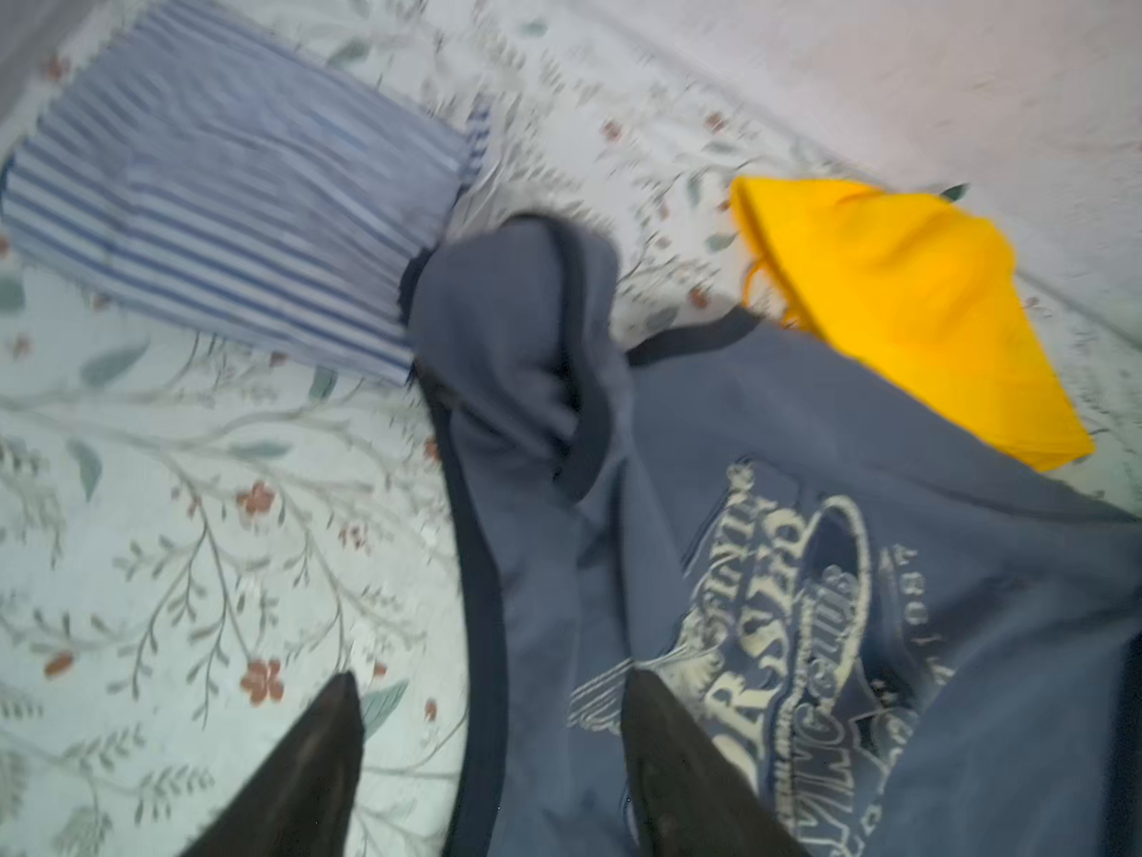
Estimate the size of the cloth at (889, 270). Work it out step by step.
Actual span ≈ 27.9 cm
Opposite edges: (737, 177), (1055, 373)
Span in the image = √((1055 - 737)² + (373 - 177)²) = 374 px
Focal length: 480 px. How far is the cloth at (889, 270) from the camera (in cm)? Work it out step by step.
Depth = focal length · actual span / span in the image = 480 · 27.9 / 374 = 35.8 cm
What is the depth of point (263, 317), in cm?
21.9
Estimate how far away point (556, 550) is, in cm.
25.4
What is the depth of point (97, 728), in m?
0.195
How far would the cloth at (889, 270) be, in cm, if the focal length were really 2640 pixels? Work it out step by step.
Depth = focal length · actual span / span in the image = 2640 · 27.9 / 374 = 196.9 cm
